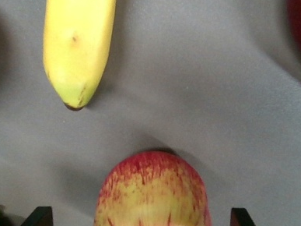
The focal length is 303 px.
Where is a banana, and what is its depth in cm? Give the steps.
Location: (81, 6)
Opposite edges: (46, 1), (115, 16)
Span in the image = sqrt((115 - 46)^2 + (16 - 1)^2) = 71 px
Actual span ≈ 3.4 cm
Distance from the camera = focal length * actual span / span in the image = 303 * 3.4 / 71 = 14.5 cm
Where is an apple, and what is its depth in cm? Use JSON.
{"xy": [152, 219], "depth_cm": 14.6}
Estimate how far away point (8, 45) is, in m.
0.185
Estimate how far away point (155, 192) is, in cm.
15.3
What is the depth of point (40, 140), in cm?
20.2
